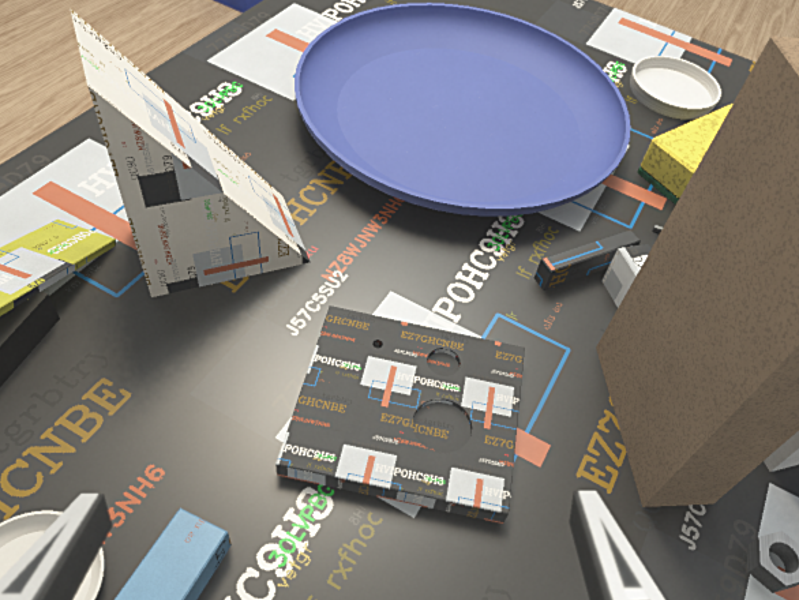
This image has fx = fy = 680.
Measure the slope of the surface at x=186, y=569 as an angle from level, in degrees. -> 0 deg
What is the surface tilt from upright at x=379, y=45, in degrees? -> 66 deg
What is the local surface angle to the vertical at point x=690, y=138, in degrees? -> 90 deg
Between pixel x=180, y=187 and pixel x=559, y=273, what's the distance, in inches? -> 9 in
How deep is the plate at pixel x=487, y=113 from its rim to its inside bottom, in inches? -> 1 in
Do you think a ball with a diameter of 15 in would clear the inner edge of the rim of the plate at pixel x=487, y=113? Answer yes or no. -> No
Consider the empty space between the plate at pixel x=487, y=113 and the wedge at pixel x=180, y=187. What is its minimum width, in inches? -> 2 in
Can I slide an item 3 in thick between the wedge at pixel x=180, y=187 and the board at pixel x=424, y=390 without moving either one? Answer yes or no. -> No
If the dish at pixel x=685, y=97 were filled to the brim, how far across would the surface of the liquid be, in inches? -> 3 in
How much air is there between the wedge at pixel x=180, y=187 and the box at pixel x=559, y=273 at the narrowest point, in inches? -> 6 in
